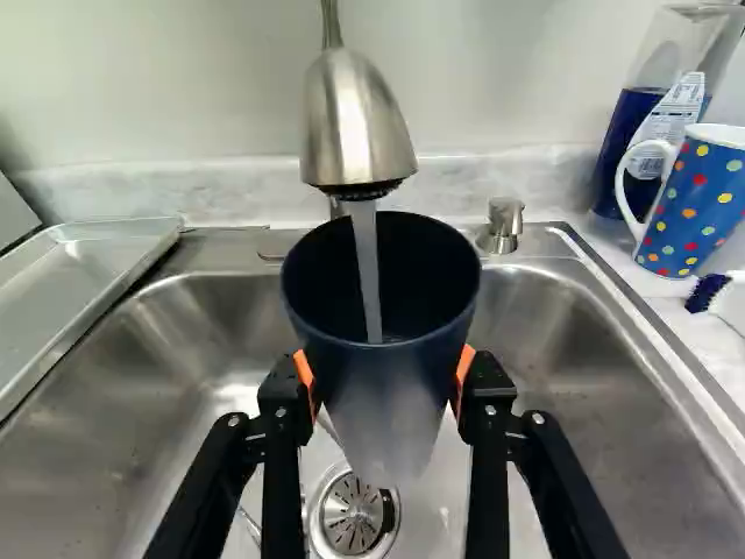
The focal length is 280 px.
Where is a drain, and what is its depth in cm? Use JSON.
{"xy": [353, 515], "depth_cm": 34.3}
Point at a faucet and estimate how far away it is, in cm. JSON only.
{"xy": [497, 238], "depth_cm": 35.6}
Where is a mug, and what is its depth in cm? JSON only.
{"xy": [696, 210], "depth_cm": 26.0}
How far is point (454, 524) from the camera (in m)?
0.33
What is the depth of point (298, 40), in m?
0.32
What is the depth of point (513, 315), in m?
0.37
